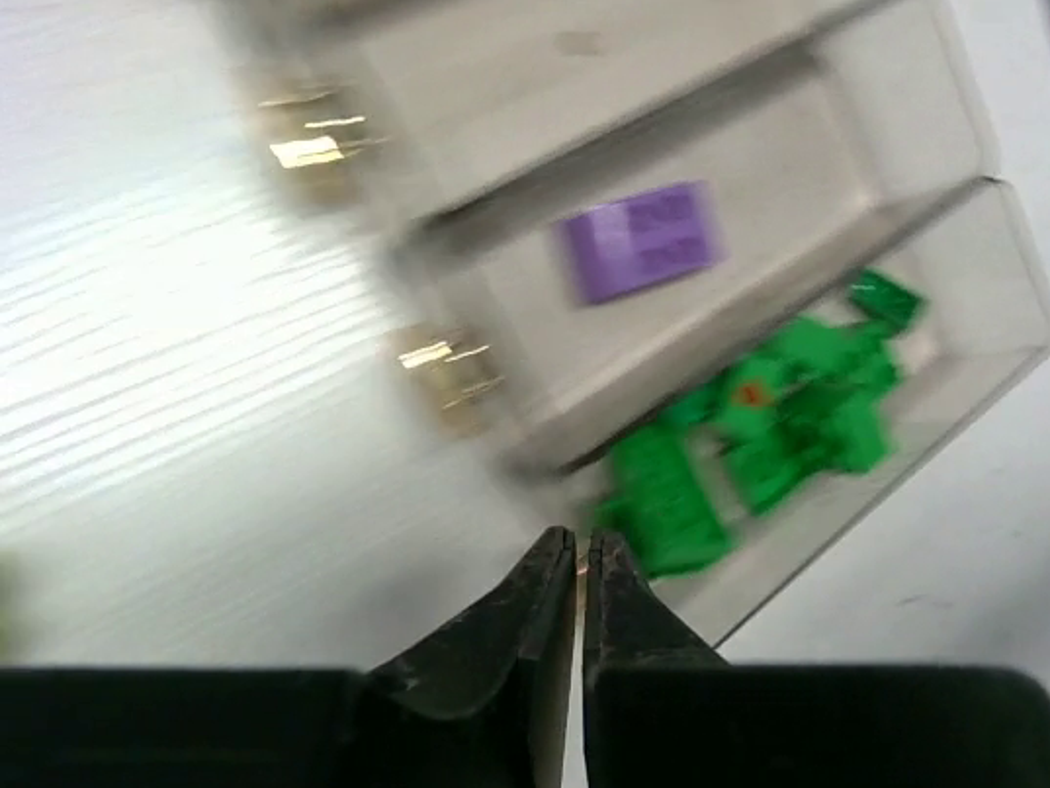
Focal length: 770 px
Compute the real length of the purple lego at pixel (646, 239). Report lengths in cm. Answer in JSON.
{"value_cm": 5.5}

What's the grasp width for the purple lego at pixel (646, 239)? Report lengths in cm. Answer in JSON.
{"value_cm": 3.2}

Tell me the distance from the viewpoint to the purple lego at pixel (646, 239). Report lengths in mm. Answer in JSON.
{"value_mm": 277}

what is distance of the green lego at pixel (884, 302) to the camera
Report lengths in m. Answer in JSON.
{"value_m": 0.334}

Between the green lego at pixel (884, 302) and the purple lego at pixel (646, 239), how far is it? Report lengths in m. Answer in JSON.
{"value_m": 0.122}

